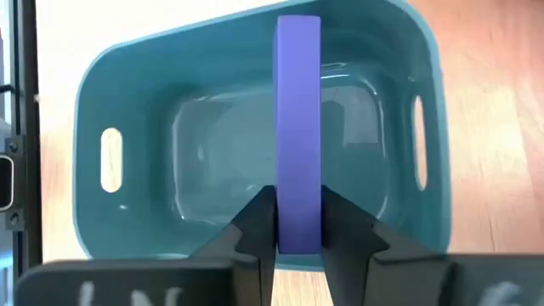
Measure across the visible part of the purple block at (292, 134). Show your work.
Actual size ≈ 1.3 cm
Endpoints: (275, 134), (320, 134)
Apparent size = 320 - 275 = 45 px
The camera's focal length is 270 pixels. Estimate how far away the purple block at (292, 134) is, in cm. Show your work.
Depth = focal length * actual size / apparent size = 270 * 1.3 / 45 = 7.8 cm
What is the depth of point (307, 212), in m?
0.083
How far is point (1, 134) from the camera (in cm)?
22.5
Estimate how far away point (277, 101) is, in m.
0.083
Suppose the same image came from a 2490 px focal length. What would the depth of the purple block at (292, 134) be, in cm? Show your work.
Depth = focal length * actual size / apparent size = 2490 * 1.3 / 45 = 71.9 cm
